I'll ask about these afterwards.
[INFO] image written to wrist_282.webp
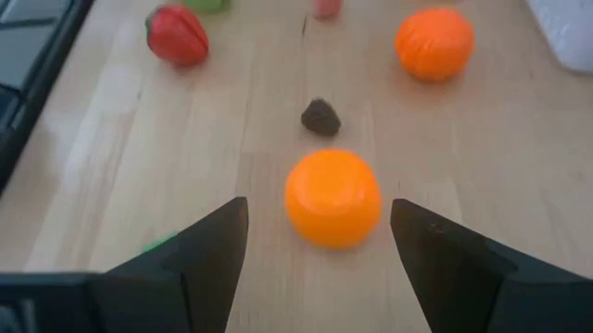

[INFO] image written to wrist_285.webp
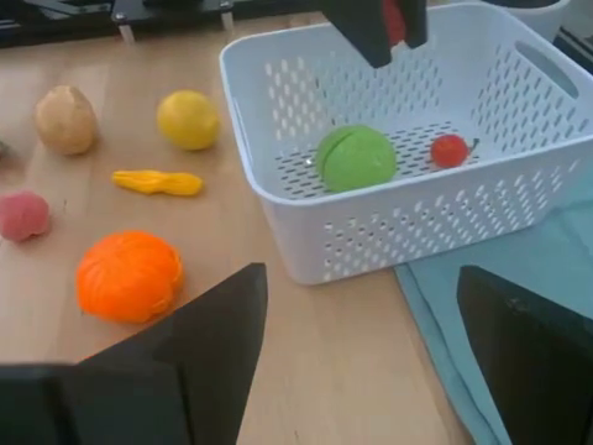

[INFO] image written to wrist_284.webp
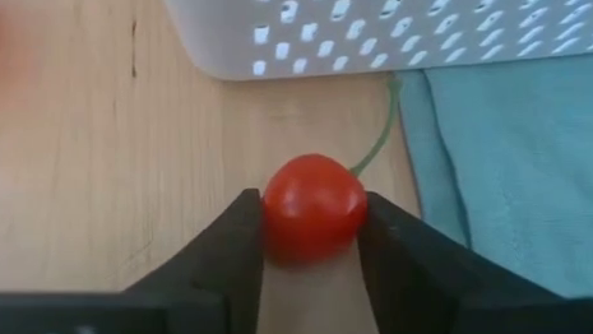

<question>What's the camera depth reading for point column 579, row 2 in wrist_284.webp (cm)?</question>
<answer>~10.0 cm.</answer>
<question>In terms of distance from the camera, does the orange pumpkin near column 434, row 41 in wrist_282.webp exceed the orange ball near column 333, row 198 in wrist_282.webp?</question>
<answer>Yes.</answer>
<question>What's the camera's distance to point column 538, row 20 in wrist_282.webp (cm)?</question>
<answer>~23.2 cm.</answer>
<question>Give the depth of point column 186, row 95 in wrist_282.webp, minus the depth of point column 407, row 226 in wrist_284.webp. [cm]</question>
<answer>15.9 cm.</answer>
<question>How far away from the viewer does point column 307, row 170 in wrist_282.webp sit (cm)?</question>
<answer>~15.5 cm.</answer>
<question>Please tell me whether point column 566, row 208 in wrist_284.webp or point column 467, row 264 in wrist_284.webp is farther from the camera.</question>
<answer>Point column 566, row 208 in wrist_284.webp.</answer>
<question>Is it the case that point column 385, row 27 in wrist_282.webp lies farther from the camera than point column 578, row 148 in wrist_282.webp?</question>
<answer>Yes.</answer>
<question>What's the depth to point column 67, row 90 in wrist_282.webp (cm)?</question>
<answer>~26.9 cm.</answer>
